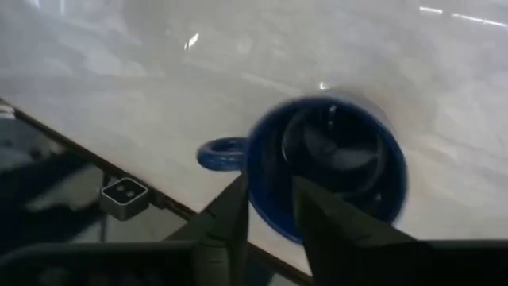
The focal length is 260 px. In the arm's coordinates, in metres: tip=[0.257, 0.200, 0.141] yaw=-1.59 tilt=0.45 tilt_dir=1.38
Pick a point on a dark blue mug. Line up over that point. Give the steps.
Dark blue mug: at (321, 140)
Where the gripper would land: (330, 126)
Offset right in the picture ≈ -0.006 m
Offset up in the picture ≈ -0.013 m
Picture right, in the arm's axes = (cos(yaw), sin(yaw)) = (cos(-1.59), sin(-1.59)) = (-0.019, -1.000)
Picture up, in the arm's axes = (-sin(yaw), cos(yaw)) = (1.000, -0.019)
Move = offset right * picture right + offset up * picture up = -0.006 * (-0.019, -1.000) + (-0.013) * (1.000, -0.019) = (-0.013, 0.006) m
New position = tip + move = (0.257, 0.200) + (-0.013, 0.006) = (0.244, 0.206) m
Distance to move = sqrt((-0.013)^2 + 0.006^2) = 0.014 m
Lined up before the move (within 0.02 m)? 0.014 < 0.02, so yes
